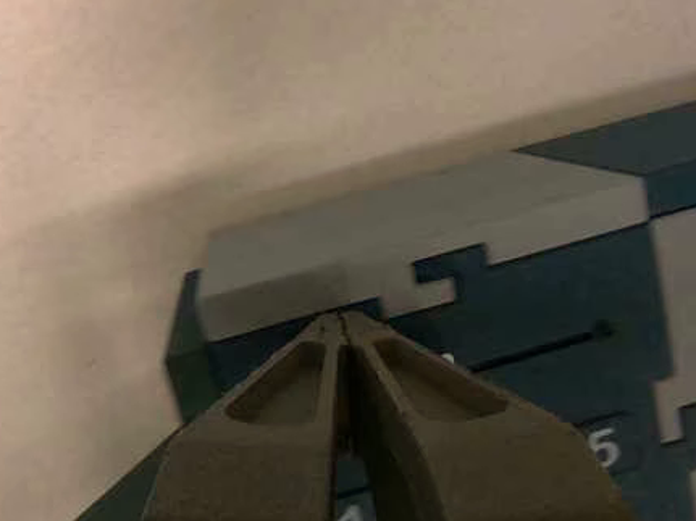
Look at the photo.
### 3 inches: is the spot at pixel x=680, y=215 farther than that from the camera? Return JSON.
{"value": true}

### How far does the spot at pixel x=327, y=76 lie from the point of view of this shot in inches? Return JSON.
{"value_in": 8.6}

### Range to the spot at pixel x=94, y=149 in inches? Return JSON.
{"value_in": 8.4}

